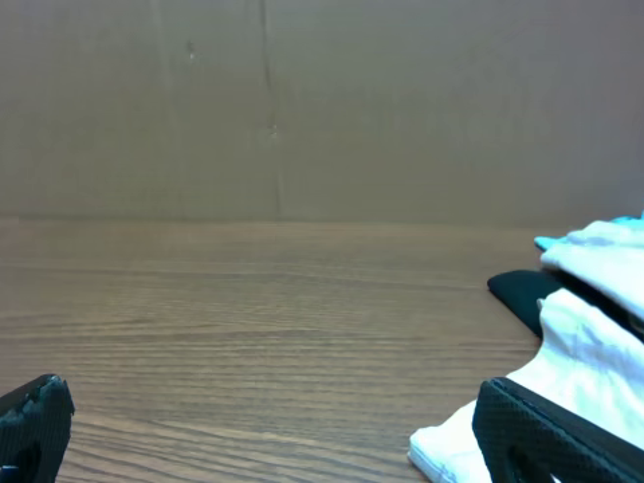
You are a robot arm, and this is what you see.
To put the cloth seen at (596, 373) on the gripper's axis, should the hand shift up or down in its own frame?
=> It's down.
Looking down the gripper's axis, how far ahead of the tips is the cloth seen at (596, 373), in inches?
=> The cloth seen at (596, 373) is 6.5 inches ahead.
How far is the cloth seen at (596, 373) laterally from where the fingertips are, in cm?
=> Probably 22.6 centimetres to the right.
